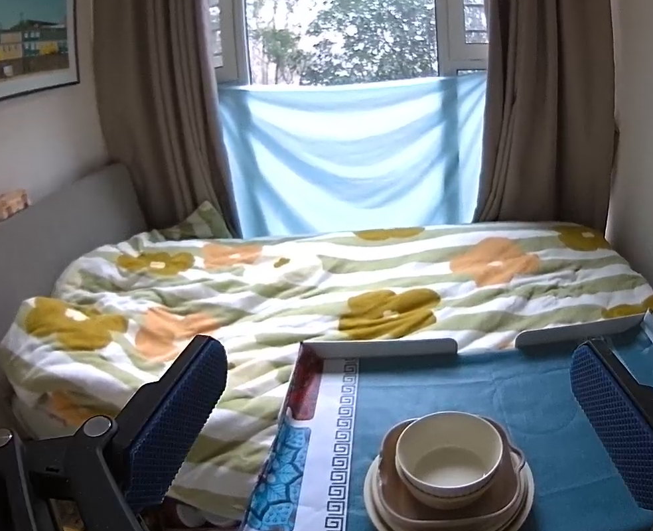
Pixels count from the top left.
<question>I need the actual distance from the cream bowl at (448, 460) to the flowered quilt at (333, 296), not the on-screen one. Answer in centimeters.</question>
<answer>About 81.1 centimeters</answer>
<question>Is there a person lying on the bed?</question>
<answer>No, nobody is there.</answer>
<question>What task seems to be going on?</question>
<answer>Stacking or unstacking dishes.</answer>
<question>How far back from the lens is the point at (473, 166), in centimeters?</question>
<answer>About 167.6 centimeters</answer>
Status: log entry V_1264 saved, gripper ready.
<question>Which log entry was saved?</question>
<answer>The saved log entry is V_1264.</answer>
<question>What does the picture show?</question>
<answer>A gripper reaches over a blue surface holding a stack of bowls and plates, with a flowered bed and a window behind it.</answer>
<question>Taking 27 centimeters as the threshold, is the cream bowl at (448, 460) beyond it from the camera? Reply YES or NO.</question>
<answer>YES</answer>
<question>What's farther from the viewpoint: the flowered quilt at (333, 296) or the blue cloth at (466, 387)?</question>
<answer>The flowered quilt</answer>
